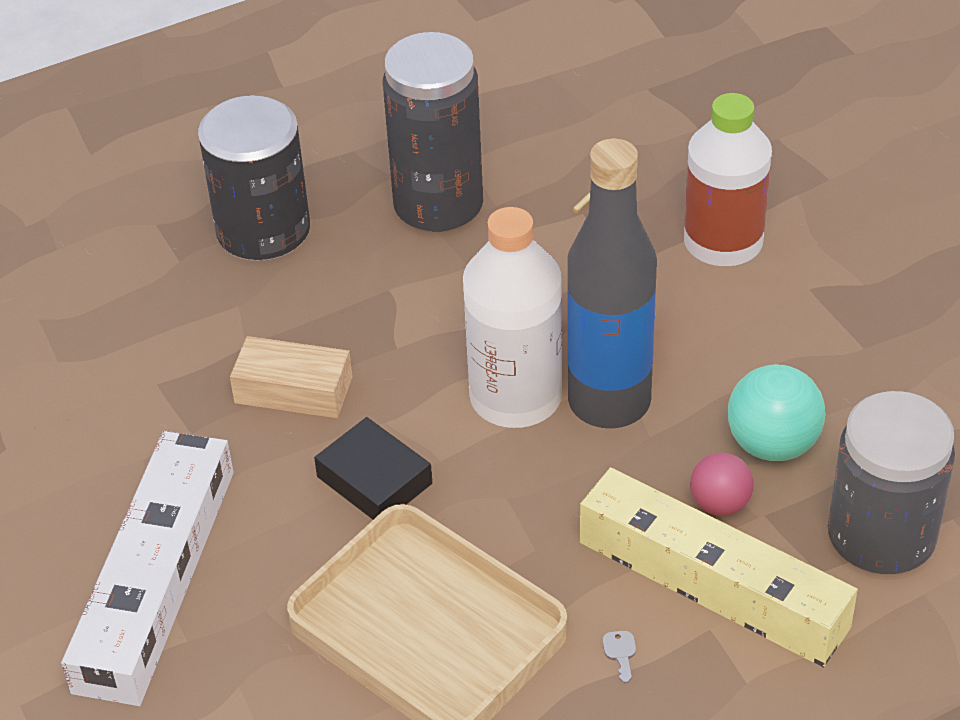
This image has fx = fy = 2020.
At what distance from the camera does the ball seen at (721, 484) appear?
1) 2.2 m
2) 1.3 m
Answer:
2) 1.3 m
Give me the range from the camera to the key seen at (620, 651).
1) 1.3 m
2) 0.7 m
Answer:
1) 1.3 m
Find the depth of the block seen at (291, 377).
1) 2.3 m
2) 1.4 m
3) 0.9 m
Answer:
2) 1.4 m
Guess how far the spot at (539, 264) is from the lens.
1) 1.4 m
2) 2.2 m
Answer:
1) 1.4 m
The ball seen at (721, 484) from the box seen at (148, 569), distance?
1) 0.2 m
2) 0.4 m
Answer:
2) 0.4 m
